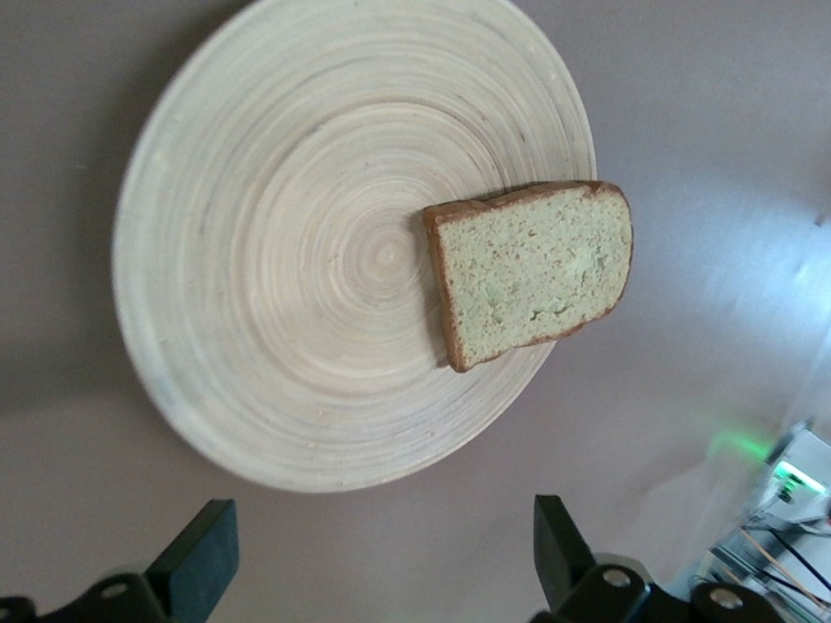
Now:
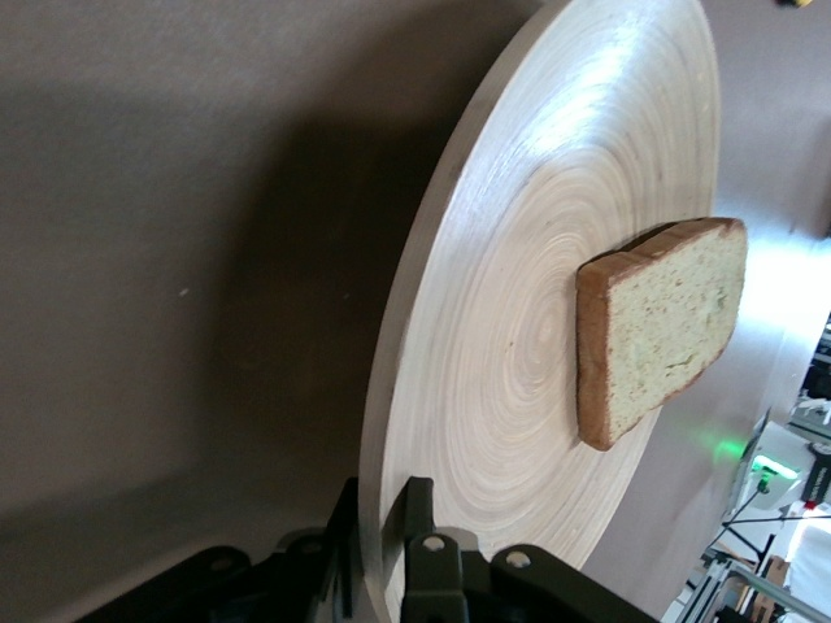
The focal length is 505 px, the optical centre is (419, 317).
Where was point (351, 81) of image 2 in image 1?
[204, 34]
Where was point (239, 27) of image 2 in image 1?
out of view
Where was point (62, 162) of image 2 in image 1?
out of view
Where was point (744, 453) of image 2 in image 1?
[769, 457]
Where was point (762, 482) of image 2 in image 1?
[785, 489]
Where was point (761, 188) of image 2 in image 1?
[750, 169]
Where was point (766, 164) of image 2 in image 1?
[756, 144]
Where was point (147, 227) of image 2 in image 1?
[50, 118]
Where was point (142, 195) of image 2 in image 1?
[45, 97]
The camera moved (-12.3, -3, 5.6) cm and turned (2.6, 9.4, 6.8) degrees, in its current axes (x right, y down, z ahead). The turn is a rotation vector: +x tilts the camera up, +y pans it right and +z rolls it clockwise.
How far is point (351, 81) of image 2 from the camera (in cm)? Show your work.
Same point in image 1: (204, 34)
Lens distortion: small
With the camera's turn undone = (204, 34) rotated by (-2.6, -9.4, -6.8) degrees = (70, 73)
Shift in x = 70 - 351 = -281 px
Pixels from centre = 70 - 419 = -349 px
Depth = (focal length * move right - pixels from centre * move ahead) / shift = (505 * (-12.3) - (-349) * 5.6) / (-281) = (-6211.5 - (-1954.4)) / (-281) = -4257.1 / (-281) = 15.1 cm
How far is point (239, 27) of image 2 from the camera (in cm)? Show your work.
Same point in image 1: out of view, so can't triangulate
Depth by eye ~ 12.3 cm
